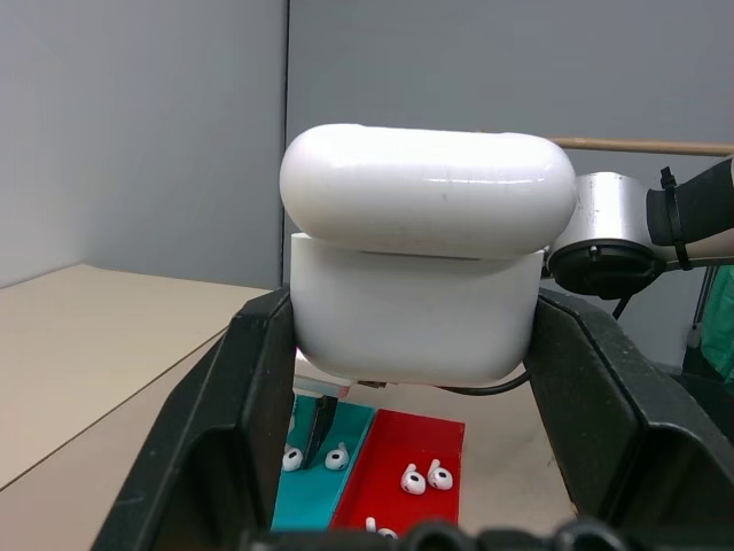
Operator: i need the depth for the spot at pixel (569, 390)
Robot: 3.0 inches
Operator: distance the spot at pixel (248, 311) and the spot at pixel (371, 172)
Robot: 1.4 inches
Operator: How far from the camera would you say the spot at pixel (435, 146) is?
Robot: 2.9 inches
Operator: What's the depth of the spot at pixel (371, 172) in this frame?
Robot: 2.9 inches
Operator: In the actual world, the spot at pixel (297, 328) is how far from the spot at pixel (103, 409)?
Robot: 15.6 inches
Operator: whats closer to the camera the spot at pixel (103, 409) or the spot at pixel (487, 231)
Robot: The spot at pixel (487, 231)
